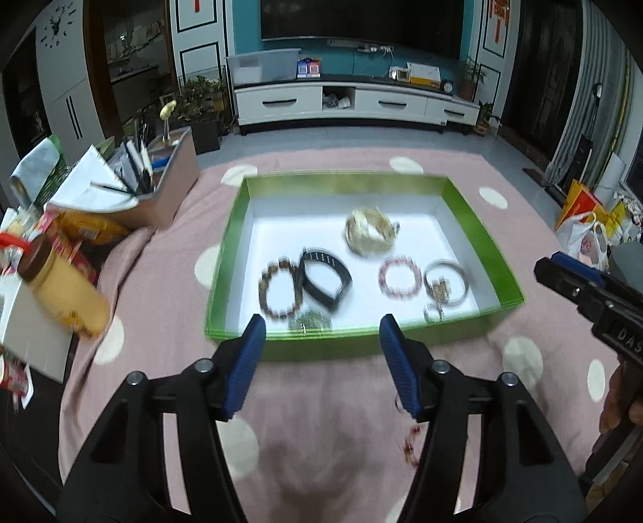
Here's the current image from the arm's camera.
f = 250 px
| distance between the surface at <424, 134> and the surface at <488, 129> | 108 cm. |
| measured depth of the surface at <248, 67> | 124 cm. |
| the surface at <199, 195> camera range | 38 cm. |
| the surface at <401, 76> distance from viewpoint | 158 cm. |
